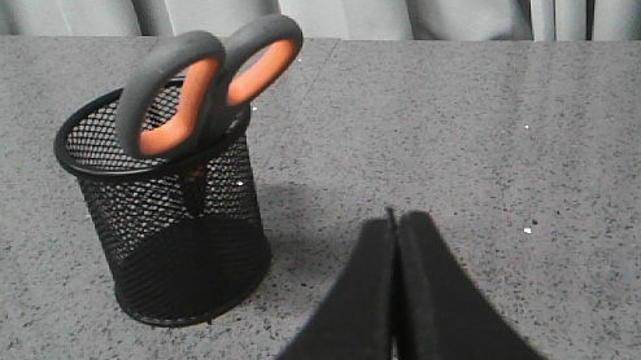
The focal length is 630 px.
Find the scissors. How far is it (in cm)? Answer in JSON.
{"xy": [214, 97], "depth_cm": 25.7}
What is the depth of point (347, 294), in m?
0.085
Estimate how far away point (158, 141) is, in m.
0.256
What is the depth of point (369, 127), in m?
0.467
